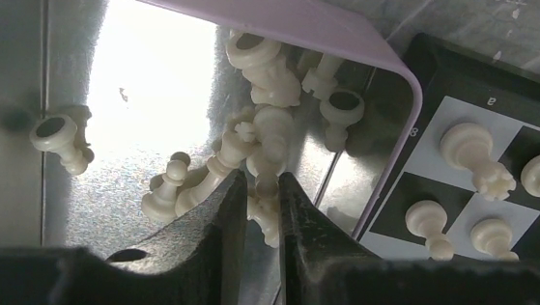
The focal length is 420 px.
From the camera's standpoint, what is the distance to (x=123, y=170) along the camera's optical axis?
0.174m

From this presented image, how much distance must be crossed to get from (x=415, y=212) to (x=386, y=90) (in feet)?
0.185

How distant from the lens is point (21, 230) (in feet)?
0.558

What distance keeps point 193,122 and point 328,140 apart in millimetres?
53

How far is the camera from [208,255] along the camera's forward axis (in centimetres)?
7.9

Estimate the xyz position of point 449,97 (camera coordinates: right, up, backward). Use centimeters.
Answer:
(6.2, 1.9, -14.0)

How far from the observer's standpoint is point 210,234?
9.0 centimetres

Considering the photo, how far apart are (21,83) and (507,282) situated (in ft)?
0.485

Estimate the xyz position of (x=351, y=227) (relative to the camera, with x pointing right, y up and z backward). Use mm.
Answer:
(26, -24, -133)

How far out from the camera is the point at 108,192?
180 millimetres

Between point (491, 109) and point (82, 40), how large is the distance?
0.476 feet

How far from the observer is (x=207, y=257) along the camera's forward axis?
78mm

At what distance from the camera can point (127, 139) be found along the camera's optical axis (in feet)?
0.545

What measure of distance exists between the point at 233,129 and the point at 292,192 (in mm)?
50

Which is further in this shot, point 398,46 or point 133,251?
point 398,46

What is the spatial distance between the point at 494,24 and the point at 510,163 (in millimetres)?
52

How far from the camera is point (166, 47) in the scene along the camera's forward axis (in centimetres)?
14.6

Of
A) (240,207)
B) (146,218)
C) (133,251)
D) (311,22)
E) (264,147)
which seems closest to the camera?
(133,251)

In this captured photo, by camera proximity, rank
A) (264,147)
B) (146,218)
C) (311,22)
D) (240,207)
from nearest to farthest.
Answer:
(311,22) → (240,207) → (264,147) → (146,218)

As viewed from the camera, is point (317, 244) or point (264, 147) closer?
point (317, 244)

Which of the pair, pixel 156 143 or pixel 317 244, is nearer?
pixel 317 244

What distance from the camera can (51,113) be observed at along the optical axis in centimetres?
16.0

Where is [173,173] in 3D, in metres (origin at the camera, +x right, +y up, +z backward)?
(-0.038, -0.008, -0.164)
